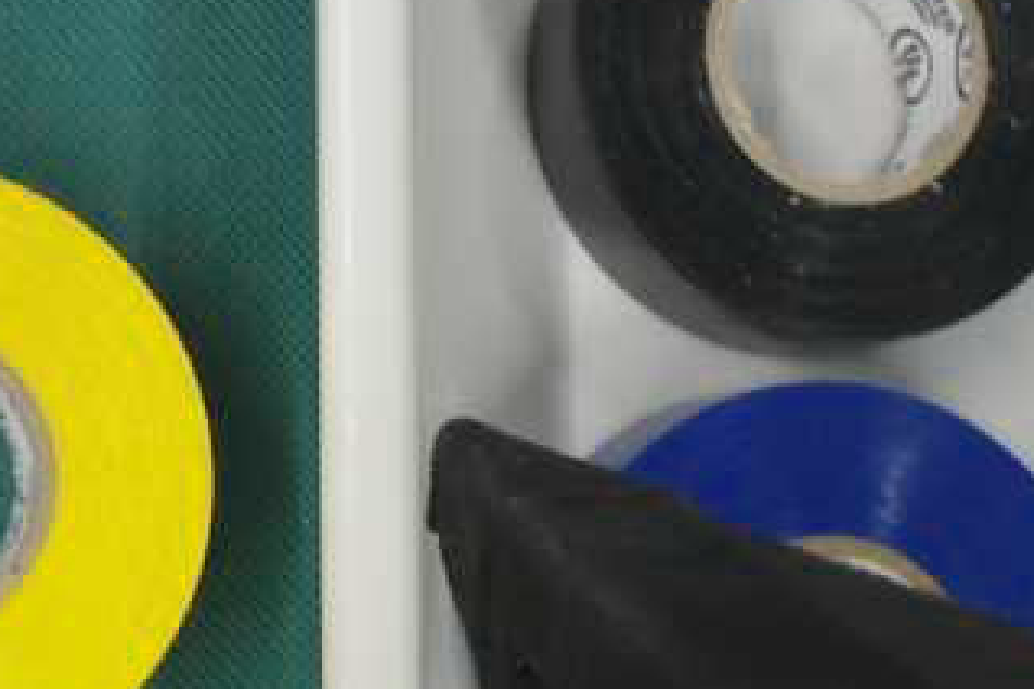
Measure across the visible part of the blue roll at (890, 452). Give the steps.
True size ~ 2.0 cm
Edge pixels: (858, 545), (911, 395)
Apparent size = sqrt((911 - 858)**2 + (545 - 395)**2) = 159 px
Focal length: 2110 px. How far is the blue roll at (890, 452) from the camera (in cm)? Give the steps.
Depth = focal length * true size / apparent size = 2110 * 2.0 / 159 = 26.5 cm
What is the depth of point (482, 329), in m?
0.270
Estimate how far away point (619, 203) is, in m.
0.256
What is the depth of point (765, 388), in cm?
25.6
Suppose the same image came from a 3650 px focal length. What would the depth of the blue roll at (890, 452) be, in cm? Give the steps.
Depth = focal length * true size / apparent size = 3650 * 2.0 / 159 = 45.9 cm
